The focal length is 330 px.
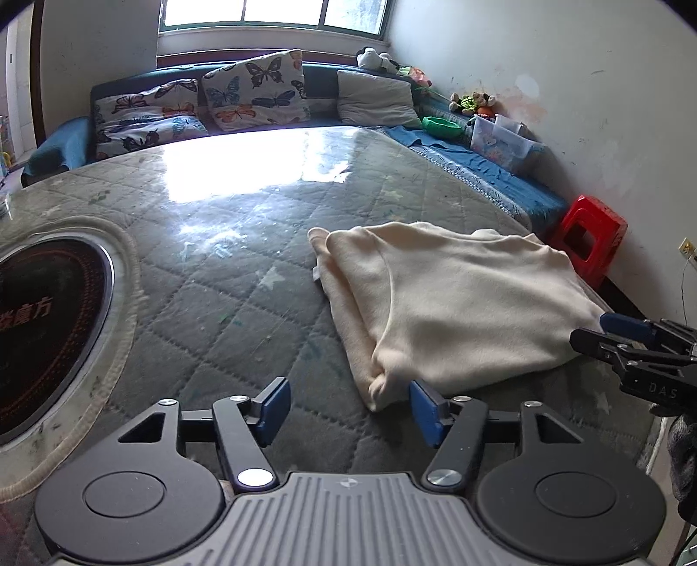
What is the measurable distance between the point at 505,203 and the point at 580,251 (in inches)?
21.10

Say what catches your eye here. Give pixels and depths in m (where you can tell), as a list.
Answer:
- round black hob (39,335)
- cream garment (453,305): 0.202 m
- red stool (588,235): 1.283 m
- quilted grey table cover (244,270): 0.220 m

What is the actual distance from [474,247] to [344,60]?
264.3cm

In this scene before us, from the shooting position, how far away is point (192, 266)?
0.703 ft

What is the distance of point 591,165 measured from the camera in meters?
1.31

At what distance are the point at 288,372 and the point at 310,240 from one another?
118 mm

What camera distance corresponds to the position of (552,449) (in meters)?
0.06

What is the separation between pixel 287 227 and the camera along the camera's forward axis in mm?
266

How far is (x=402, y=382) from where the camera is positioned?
0.515 feet

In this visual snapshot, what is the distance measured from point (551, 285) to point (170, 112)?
1.83 metres

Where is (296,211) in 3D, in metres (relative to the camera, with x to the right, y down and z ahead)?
(-0.050, -0.091, 0.289)

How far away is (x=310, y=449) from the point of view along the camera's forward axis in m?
0.14

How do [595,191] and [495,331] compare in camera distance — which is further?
[595,191]

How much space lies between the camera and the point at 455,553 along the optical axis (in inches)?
1.65

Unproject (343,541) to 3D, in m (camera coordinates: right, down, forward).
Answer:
(-0.001, 0.042, 0.046)

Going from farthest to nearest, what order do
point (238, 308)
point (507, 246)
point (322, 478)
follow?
point (507, 246) > point (238, 308) > point (322, 478)

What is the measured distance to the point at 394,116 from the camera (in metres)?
1.84

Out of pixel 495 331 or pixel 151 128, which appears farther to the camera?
pixel 151 128
